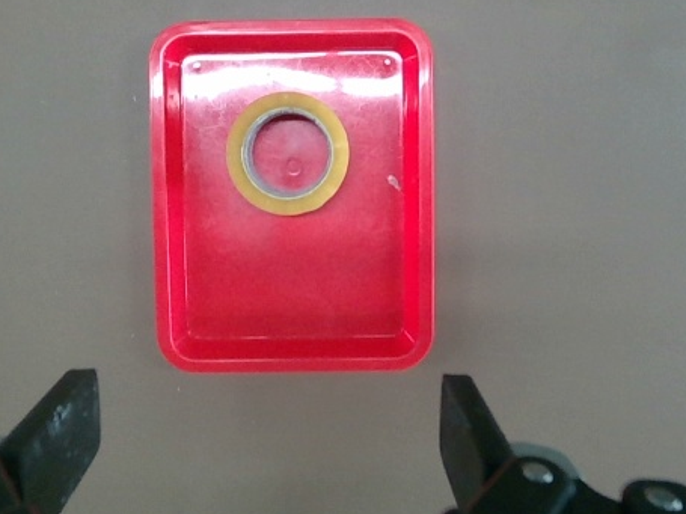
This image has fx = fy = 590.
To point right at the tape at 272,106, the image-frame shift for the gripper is up.
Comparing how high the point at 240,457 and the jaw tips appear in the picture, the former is lower.
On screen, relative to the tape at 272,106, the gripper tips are lower.
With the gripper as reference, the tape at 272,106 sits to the left.
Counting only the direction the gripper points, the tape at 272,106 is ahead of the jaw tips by 40.4cm.
